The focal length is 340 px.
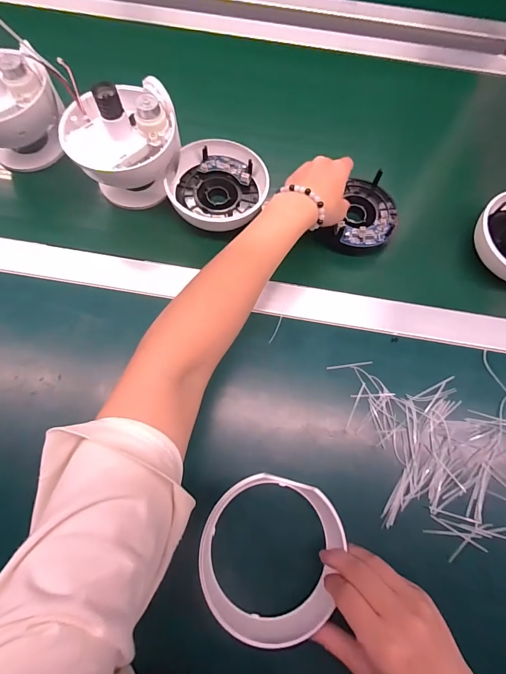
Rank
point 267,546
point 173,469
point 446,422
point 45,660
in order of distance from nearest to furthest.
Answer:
point 45,660 → point 173,469 → point 267,546 → point 446,422

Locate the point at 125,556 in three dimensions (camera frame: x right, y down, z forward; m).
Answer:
(-0.062, 0.107, 0.165)

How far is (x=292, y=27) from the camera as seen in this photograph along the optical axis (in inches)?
26.38

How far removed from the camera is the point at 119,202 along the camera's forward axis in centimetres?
42.1

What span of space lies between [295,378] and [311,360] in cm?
2.7

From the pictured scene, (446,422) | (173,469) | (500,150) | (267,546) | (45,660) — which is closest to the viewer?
(45,660)

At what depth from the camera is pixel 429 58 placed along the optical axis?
60.2 cm

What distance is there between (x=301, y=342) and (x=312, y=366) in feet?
0.095

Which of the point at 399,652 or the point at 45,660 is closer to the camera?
the point at 45,660

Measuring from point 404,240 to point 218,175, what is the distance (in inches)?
24.74

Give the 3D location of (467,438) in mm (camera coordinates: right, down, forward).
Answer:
(218, 103, 344)

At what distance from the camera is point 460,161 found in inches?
29.38

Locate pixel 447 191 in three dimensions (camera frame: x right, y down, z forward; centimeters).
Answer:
(44.9, -33.7, 78.2)

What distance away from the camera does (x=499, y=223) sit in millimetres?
405

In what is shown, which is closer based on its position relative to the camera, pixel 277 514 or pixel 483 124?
pixel 277 514

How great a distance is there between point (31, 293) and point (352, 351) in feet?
1.163

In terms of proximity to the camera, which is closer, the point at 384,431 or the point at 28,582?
the point at 28,582

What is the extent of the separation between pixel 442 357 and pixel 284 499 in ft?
0.733

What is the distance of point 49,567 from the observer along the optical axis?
152 millimetres

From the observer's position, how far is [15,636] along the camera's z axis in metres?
0.133

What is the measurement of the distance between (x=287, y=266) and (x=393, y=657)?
367mm

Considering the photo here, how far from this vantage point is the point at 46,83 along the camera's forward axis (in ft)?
1.235

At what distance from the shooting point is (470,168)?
737 mm
